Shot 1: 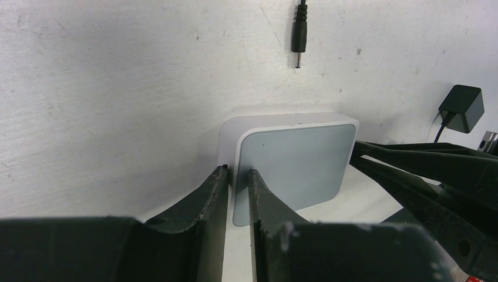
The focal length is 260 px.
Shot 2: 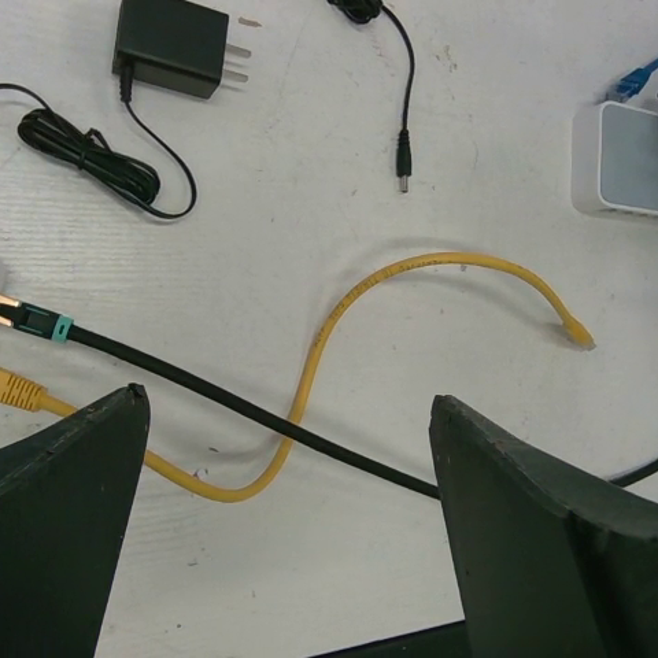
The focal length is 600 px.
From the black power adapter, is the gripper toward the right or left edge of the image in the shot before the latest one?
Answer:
Left
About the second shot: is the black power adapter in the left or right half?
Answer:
Left
